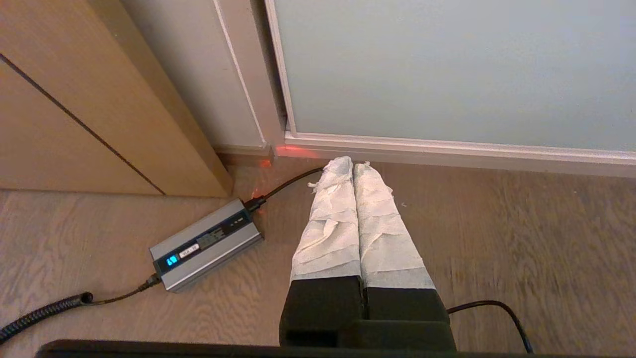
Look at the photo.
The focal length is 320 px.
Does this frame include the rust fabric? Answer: no
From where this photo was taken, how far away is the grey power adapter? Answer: 66.9cm
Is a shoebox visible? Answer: no
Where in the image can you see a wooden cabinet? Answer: (84, 105)
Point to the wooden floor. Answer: (521, 234)
